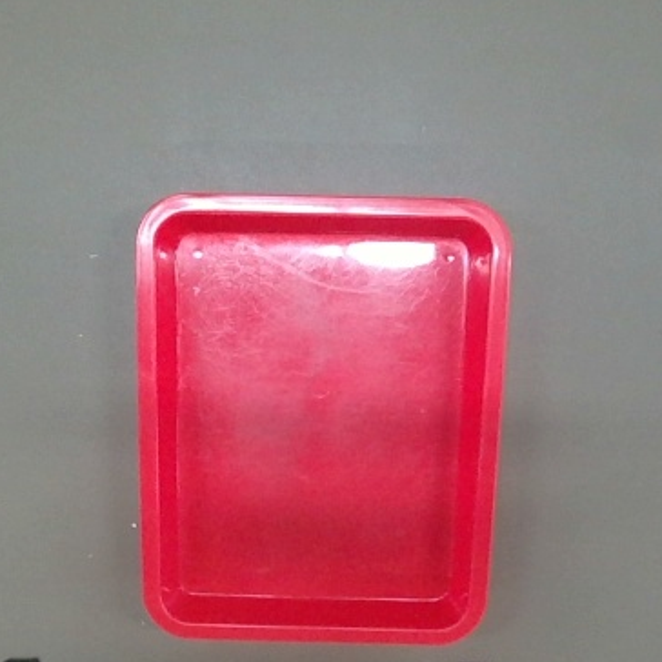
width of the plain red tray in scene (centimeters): 26.5
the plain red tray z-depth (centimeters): 54.2
